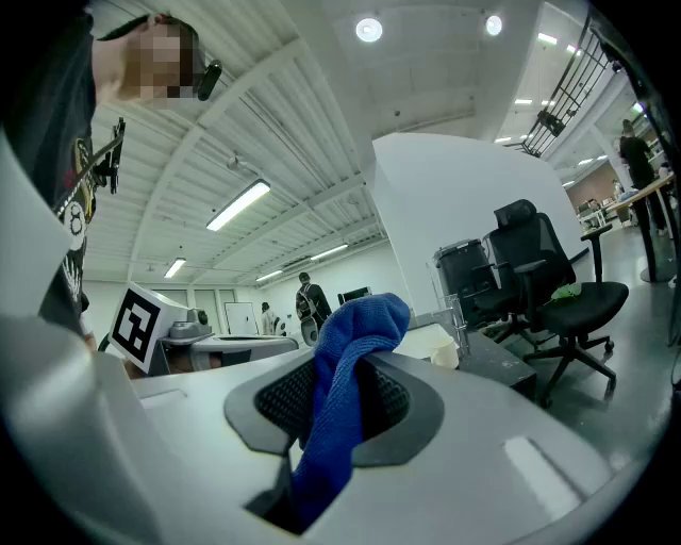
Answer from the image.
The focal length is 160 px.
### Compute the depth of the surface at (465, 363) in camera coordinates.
39 cm

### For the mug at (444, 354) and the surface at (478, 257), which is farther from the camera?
The surface at (478, 257)

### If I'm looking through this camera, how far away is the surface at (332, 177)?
229 cm

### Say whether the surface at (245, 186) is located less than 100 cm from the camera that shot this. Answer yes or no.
No

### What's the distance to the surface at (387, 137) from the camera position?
274 cm

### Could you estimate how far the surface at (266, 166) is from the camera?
172 cm

